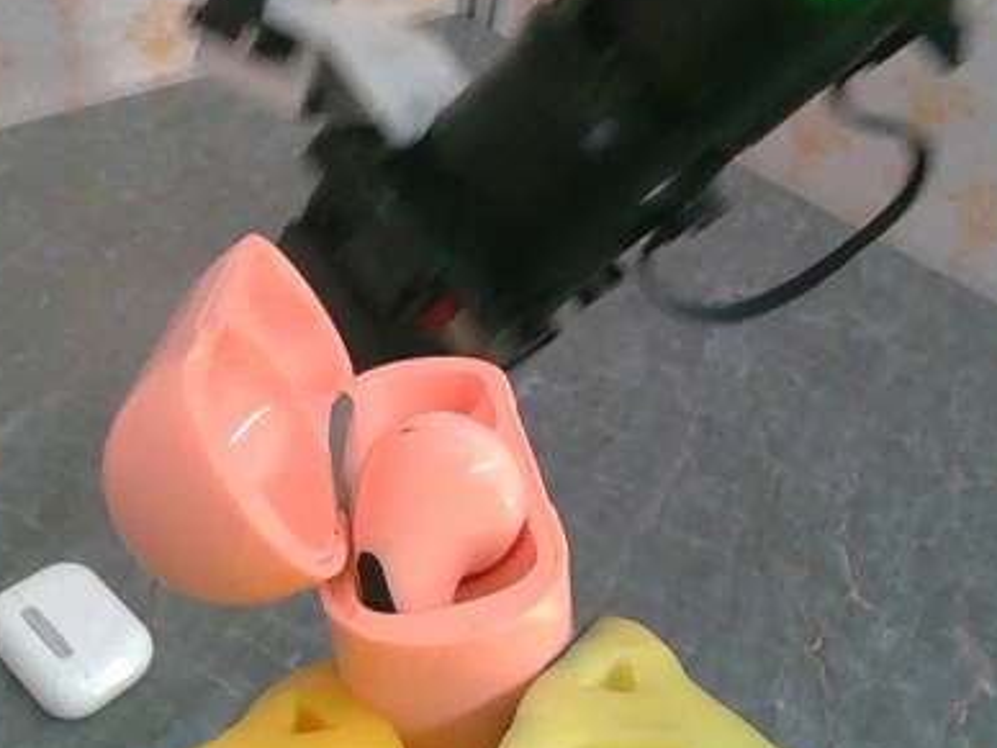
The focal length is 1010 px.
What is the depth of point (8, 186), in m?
0.603
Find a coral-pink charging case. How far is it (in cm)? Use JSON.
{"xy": [217, 469], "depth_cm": 7.2}
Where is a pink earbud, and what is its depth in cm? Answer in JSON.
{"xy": [440, 484], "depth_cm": 8.2}
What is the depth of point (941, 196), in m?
0.755
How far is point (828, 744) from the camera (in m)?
0.409
